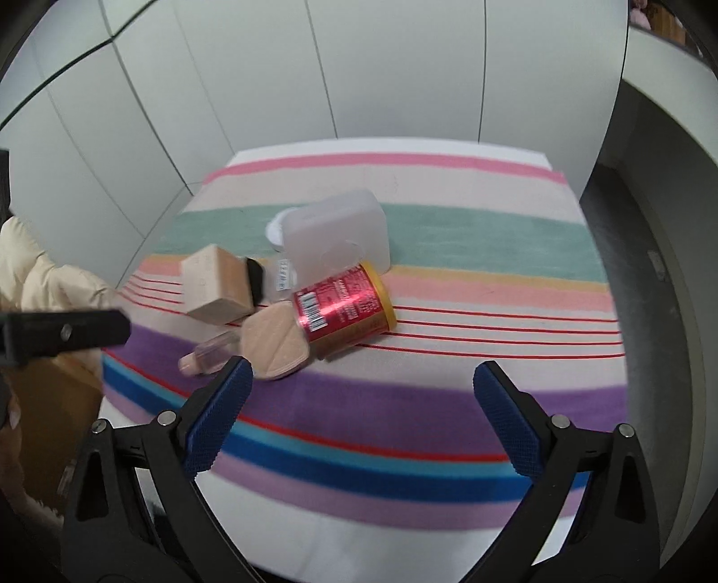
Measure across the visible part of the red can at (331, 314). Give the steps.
Real size ≈ 6.2 cm
Opposite edges: (301, 327), (386, 292)
Size in pixels = sqrt((386 - 301)^2 + (327 - 292)^2) = 92 px
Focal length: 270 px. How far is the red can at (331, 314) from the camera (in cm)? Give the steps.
Distance = focal length * real size / size in pixels = 270 * 6.2 / 92 = 18.2 cm
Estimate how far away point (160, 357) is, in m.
0.225
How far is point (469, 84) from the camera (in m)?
0.478
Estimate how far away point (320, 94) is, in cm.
58.8
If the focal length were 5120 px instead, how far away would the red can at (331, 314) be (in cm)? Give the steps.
Distance = focal length * real size / size in pixels = 5120 * 6.2 / 92 = 345.0 cm
